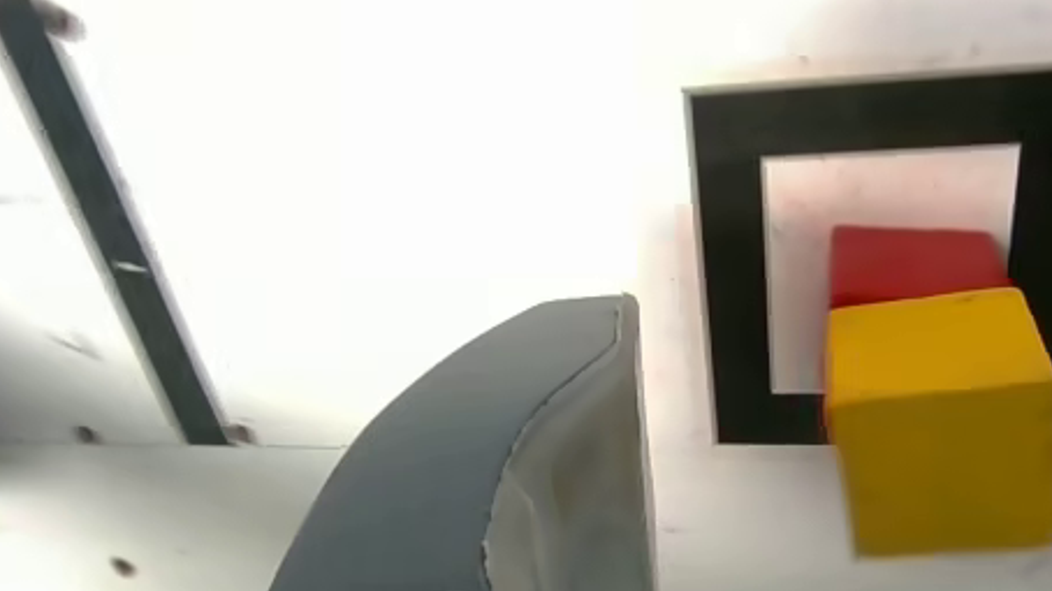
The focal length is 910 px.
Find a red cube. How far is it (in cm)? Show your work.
Location: (877, 263)
Edge pixels: (830, 268), (995, 247)
Size in pixels = sqrt((995 - 830)**2 + (268 - 247)**2) = 166 px
Physical size ~ 4.2 cm
Distance = focal length * physical size / size in pixels = 910 * 4.2 / 166 = 23.0 cm
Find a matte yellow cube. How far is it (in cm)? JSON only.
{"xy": [944, 390], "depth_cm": 17.2}
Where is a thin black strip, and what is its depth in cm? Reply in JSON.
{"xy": [47, 93], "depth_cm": 25.4}
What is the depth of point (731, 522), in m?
0.294
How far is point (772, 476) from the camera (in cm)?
28.1
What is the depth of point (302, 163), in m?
0.252
